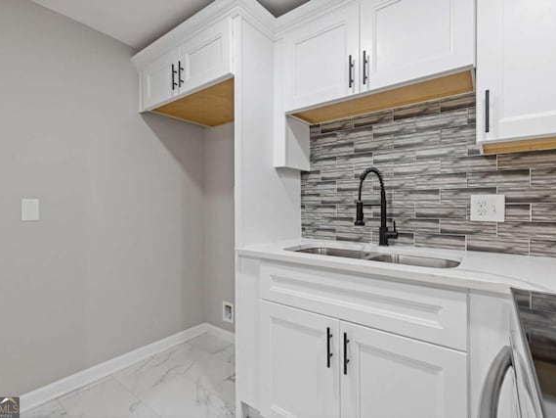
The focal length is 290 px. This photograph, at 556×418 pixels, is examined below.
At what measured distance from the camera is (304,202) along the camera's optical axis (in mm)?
2020

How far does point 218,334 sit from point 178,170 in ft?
4.77

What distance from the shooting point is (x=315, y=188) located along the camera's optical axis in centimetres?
197

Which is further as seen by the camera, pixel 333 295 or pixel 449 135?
pixel 449 135

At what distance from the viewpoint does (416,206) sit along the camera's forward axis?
1.59 m

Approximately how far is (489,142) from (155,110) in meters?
2.08

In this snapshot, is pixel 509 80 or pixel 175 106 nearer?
pixel 509 80

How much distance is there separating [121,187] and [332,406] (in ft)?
6.13

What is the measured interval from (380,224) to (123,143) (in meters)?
1.83

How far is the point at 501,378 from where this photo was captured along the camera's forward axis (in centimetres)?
49

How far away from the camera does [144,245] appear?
86.3 inches

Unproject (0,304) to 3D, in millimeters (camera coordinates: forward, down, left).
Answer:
(1527, 518, 1502)

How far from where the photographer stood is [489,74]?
45.0 inches

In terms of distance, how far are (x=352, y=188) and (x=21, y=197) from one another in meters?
1.92

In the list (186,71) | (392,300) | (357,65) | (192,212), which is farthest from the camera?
(192,212)

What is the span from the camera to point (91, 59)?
1884 mm

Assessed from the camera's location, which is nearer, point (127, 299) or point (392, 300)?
point (392, 300)

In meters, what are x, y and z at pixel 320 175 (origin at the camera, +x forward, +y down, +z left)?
(1.95, -0.22, -0.28)

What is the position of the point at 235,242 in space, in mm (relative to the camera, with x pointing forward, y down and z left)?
(1581, 181, 231)

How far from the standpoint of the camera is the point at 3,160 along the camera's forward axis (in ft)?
5.03

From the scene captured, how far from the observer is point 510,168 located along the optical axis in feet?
4.44

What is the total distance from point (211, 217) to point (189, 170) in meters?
0.46

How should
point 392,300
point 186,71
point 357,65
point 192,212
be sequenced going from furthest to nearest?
point 192,212, point 186,71, point 357,65, point 392,300
